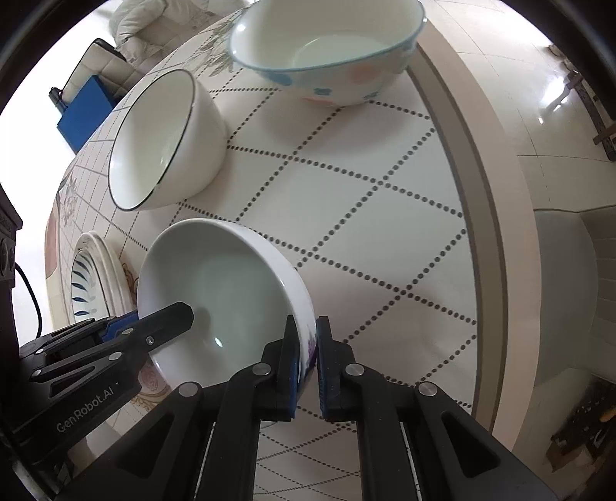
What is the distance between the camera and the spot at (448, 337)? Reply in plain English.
Depth: 12.1 cm.
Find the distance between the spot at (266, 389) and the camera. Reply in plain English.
I'd say 7.0 cm.
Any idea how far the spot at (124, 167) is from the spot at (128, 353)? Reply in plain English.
Roughly 15.7 cm.
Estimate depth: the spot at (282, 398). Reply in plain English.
6.7 cm, roughly.
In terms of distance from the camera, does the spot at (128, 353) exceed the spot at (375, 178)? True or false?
false
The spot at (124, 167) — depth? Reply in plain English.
15.0 cm, roughly.
